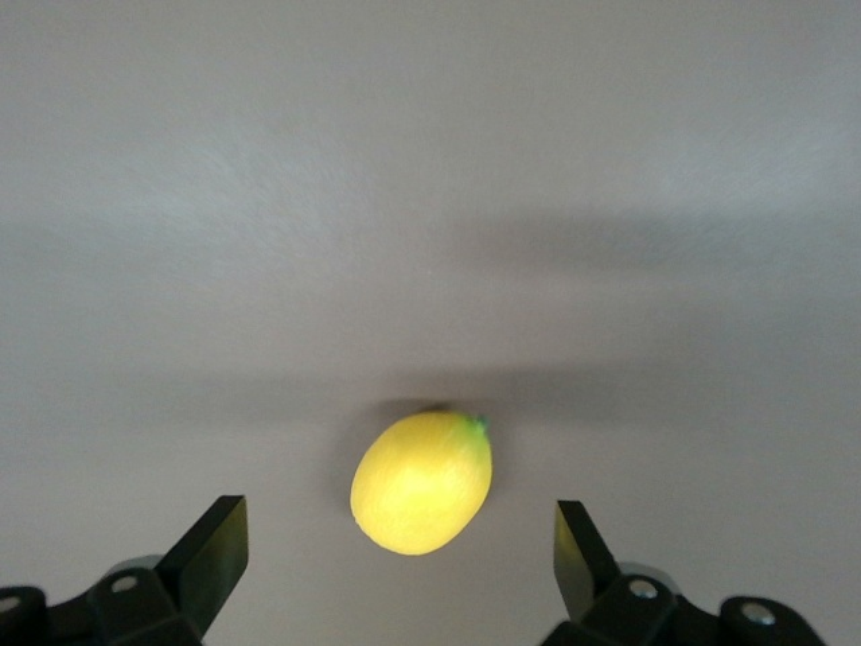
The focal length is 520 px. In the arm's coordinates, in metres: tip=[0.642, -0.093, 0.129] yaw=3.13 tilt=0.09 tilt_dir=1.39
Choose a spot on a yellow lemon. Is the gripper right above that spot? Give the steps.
Yellow lemon: at (423, 478)
Going straight down, the gripper lands at: (415, 431)
Error right in the image ~ 0.003 m
Error up in the image ~ -0.017 m
Image right, in the arm's axes = (cos(yaw), sin(yaw)) = (cos(3.13), sin(3.13)) = (-1.000, 0.012)
Image up, in the arm's axes = (-sin(yaw), cos(yaw)) = (-0.012, -1.000)
Move = error right * image right + error up * image up = 0.003 * (-1.000, 0.012) + (-0.017) * (-0.012, -1.000) = (-0.003, 0.017) m
Goal = tip + move = (0.642, -0.093) + (-0.003, 0.017) = (0.639, -0.076) m
Length of the move = sqrt((-0.003)**2 + 0.017**2) = 0.017 m
Lined up (within 0.02 m)? 0.017 < 0.02, so yes
